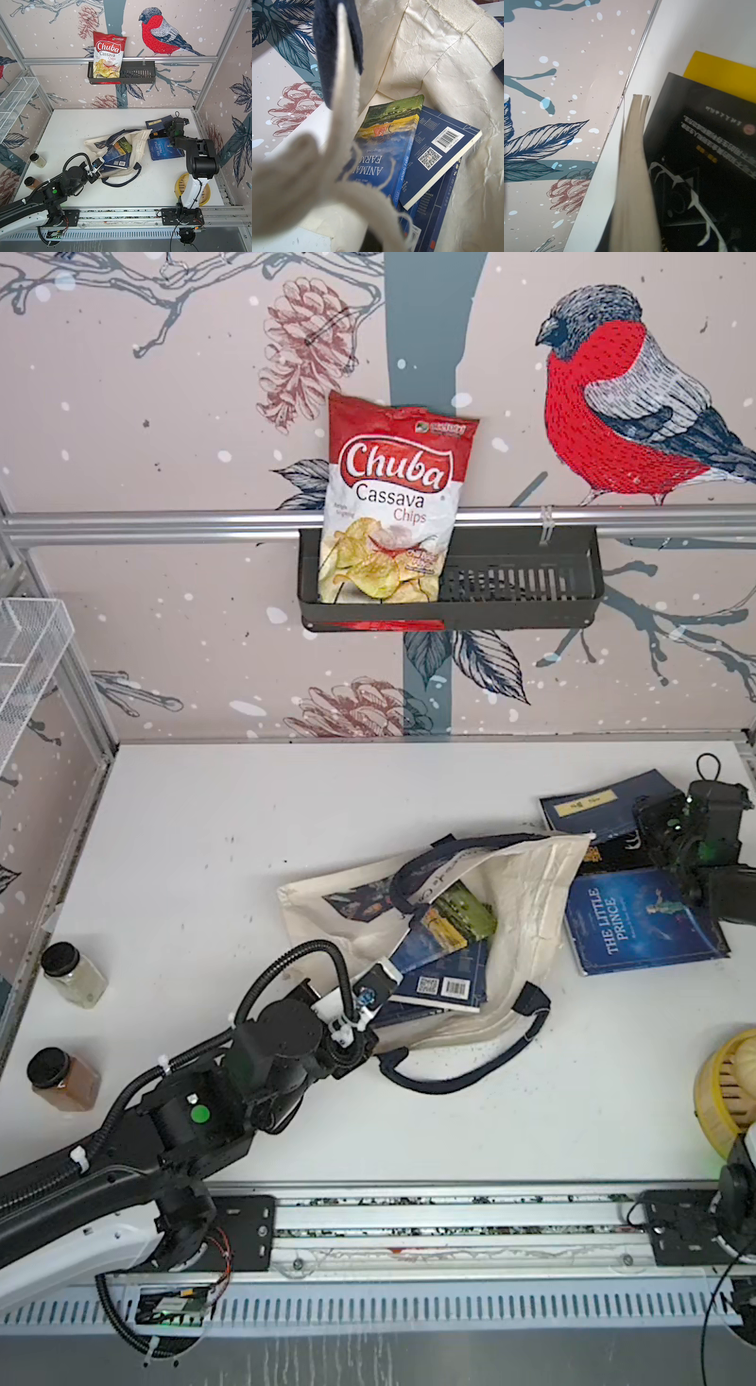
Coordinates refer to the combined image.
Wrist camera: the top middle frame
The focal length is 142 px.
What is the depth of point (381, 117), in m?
0.306
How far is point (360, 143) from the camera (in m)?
0.292
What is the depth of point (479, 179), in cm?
16.3
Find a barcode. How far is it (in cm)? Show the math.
Pixel: (447, 139)
Edge pixels: (438, 147), (456, 130)
Size in pixels = sqrt((456 - 438)**2 + (147 - 130)**2) = 25 px
Real size ~ 3.4 cm
Distance = focal length * real size / size in pixels = 142 * 3.4 / 25 = 19.3 cm
